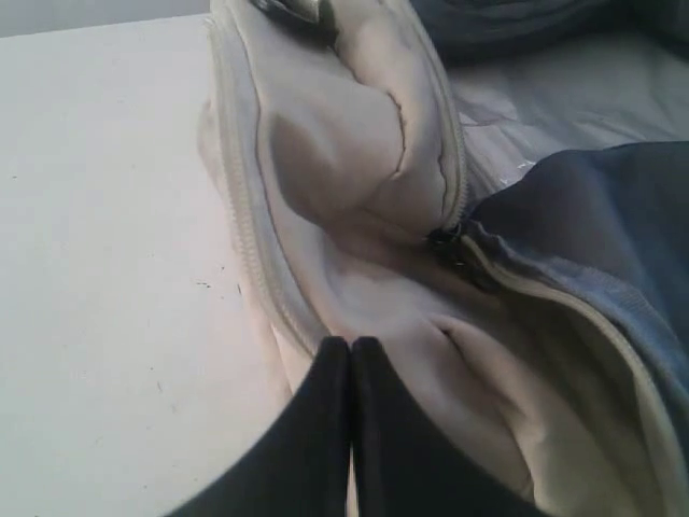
foreground pick, the spot at (54, 178) vs the spot at (441, 318)	the spot at (441, 318)
the duffel bag seen at (355, 161) depth from viewpoint	153 millimeters
the duffel bag seen at (355, 161) to the spot at (441, 318) straight line	52 millimeters
the spot at (404, 309) camera distance	151 millimeters
